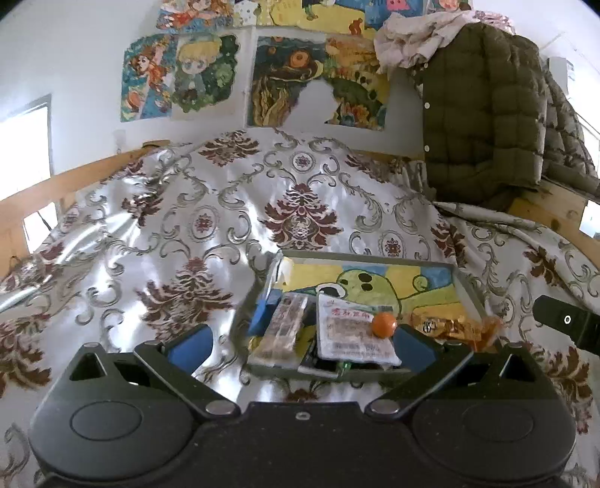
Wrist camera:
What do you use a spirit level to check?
Whether a surface is level or plumb.
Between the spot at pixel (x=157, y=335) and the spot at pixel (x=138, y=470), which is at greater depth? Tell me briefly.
The spot at pixel (x=157, y=335) sits farther back.
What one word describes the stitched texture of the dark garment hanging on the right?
Quilted
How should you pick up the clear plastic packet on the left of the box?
Gently, without squeezing hard.
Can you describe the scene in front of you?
A shiny, silvery patterned cloth is spread over what looks like a bed with wooden rails, and a shallow box holding several packaged items rests on it. Colourful cartoon-style pictures are stuck to the pale wall behind, and a dark quilted garment hangs at the right. My black gripper fingers with blue pads are at the bottom of the view.
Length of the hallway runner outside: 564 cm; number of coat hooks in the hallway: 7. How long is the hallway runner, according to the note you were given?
The hallway runner is 564 cm long.
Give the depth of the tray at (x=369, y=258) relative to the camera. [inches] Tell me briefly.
Maybe 20.5 inches.
